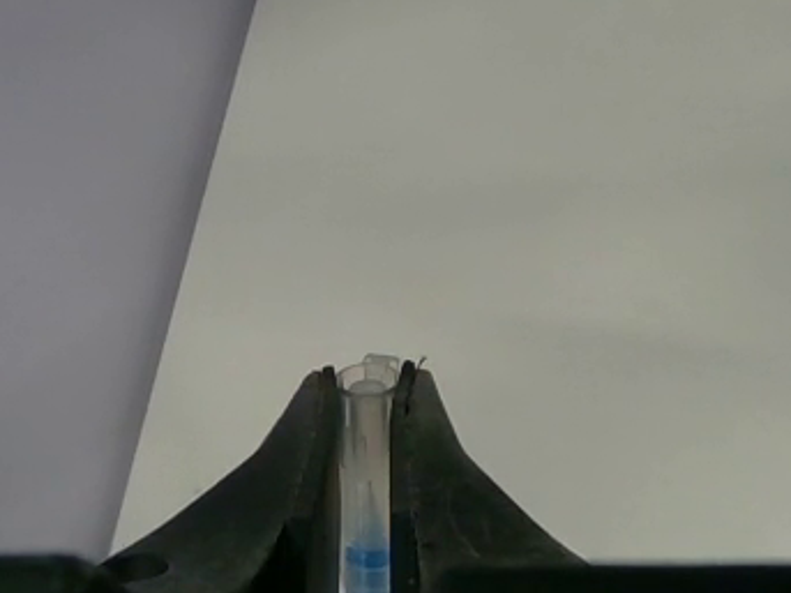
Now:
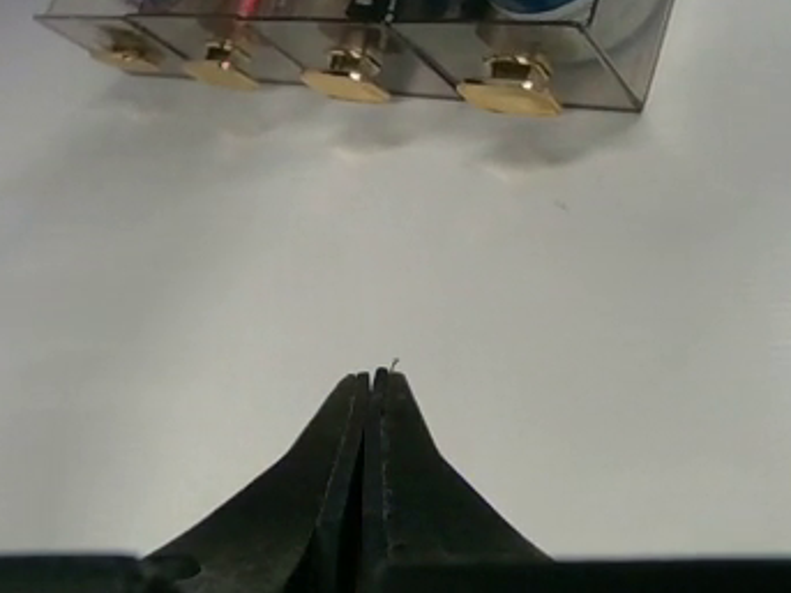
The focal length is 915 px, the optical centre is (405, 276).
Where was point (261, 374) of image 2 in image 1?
out of view
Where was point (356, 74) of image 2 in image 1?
out of view
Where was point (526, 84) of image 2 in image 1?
out of view
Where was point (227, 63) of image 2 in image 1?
out of view
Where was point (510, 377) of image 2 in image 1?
out of view
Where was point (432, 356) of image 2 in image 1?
out of view
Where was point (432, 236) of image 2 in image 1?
out of view
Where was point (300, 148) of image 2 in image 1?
out of view
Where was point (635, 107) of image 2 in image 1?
out of view
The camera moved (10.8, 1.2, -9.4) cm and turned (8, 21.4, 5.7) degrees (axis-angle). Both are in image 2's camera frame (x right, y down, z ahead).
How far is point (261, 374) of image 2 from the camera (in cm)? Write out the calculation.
In image 1: out of view, so can't triangulate
Depth ≈ 40.8 cm
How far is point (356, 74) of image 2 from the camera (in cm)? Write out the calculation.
In image 1: out of view, so can't triangulate
Depth ≈ 37.1 cm
